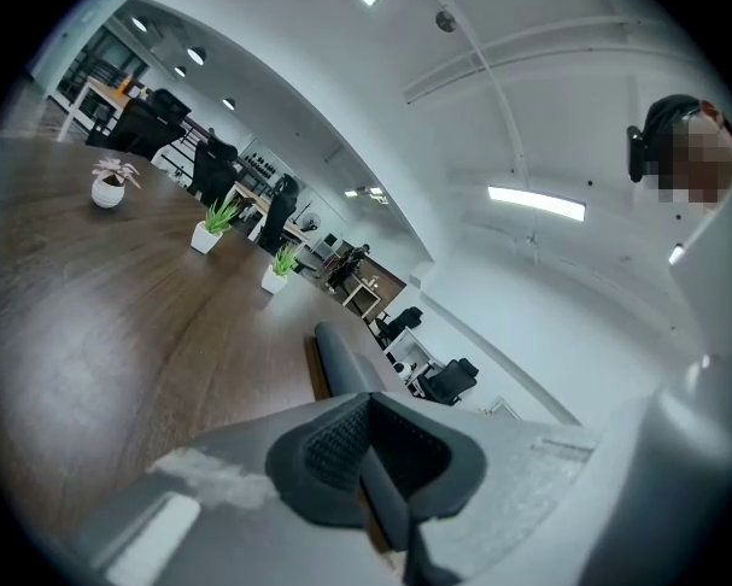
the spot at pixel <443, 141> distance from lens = 2.3 m
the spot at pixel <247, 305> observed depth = 0.3 m
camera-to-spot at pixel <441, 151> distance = 2.5 m
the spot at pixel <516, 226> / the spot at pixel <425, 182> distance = 1.7 m
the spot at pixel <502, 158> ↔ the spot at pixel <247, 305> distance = 3.1 m
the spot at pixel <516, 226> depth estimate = 2.4 m
